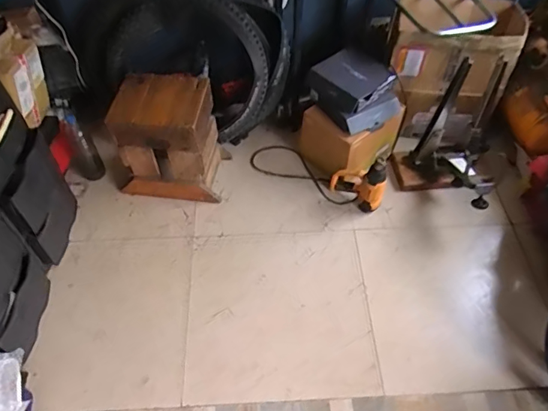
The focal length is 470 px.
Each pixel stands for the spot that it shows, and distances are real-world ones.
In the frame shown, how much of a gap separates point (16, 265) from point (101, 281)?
0.285 metres

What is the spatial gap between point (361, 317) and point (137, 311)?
2.430 ft

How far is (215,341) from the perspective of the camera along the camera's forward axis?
1500 millimetres

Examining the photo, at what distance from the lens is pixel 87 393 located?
1.384 m

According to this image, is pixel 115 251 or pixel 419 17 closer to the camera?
pixel 115 251

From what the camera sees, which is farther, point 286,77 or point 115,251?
point 286,77

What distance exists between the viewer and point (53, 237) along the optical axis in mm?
1518

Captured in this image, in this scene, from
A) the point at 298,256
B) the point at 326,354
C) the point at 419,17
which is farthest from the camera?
the point at 419,17

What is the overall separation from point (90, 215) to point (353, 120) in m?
1.050

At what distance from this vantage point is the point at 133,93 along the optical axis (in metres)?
1.595

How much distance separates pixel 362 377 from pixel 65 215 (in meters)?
1.083

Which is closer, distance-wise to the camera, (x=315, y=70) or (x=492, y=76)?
(x=492, y=76)

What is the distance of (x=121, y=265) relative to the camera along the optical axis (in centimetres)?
163.2

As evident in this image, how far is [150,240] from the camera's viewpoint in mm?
1698

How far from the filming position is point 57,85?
173.7 centimetres

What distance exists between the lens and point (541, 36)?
1832 millimetres

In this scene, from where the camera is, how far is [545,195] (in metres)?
1.760

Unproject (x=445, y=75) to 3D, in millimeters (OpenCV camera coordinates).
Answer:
(654, -499, 1782)

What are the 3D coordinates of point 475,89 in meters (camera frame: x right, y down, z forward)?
(0.775, -0.446, 1.791)

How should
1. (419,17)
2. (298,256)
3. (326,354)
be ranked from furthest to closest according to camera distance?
(419,17)
(298,256)
(326,354)

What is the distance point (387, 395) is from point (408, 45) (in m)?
1.188

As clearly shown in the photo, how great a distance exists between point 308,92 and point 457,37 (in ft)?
1.902

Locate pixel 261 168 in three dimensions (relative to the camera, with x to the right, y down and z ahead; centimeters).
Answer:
(-5.1, -15.5, 192.6)
